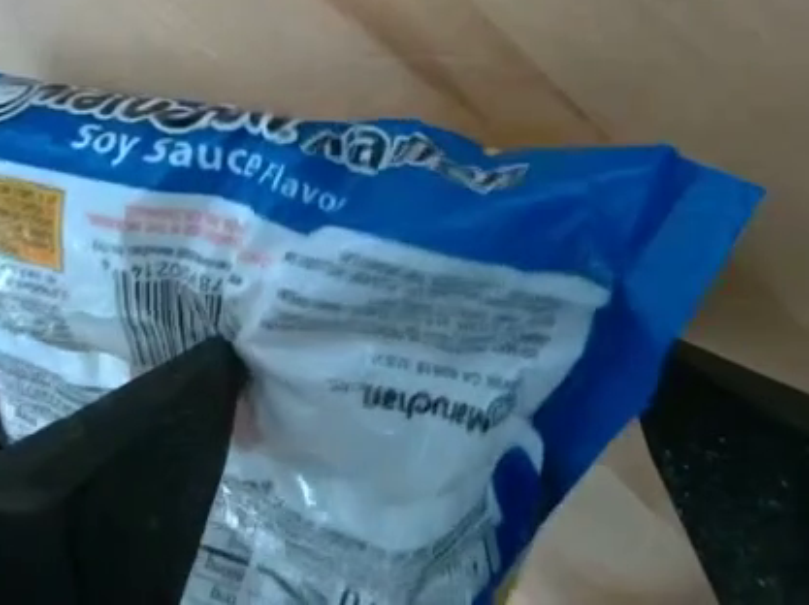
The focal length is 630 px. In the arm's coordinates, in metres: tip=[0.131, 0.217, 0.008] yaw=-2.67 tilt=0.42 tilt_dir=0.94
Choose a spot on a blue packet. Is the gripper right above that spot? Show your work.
Blue packet: pixel (342, 334)
Where the gripper would land: (441, 362)
Error right in the picture ~ -0.010 m
Error up in the picture ~ 0.018 m
Picture right, in the arm's axes = (cos(yaw), sin(yaw)) = (cos(-2.67), sin(-2.67)) = (-0.891, -0.454)
Picture up, in the arm's axes = (-sin(yaw), cos(yaw)) = (0.454, -0.891)
Move = error right * picture right + error up * picture up = -0.010 * (-0.891, -0.454) + 0.018 * (0.454, -0.891) = (0.017, -0.011) m
Target = tip + move = (0.131, 0.217) + (0.017, -0.011) = (0.148, 0.206) m
Distance to move = sqrt(0.017**2 + (-0.011)**2) = 0.02025 m
Lined up (within 0.02 m)? 0.02025 >= 0.02, so no
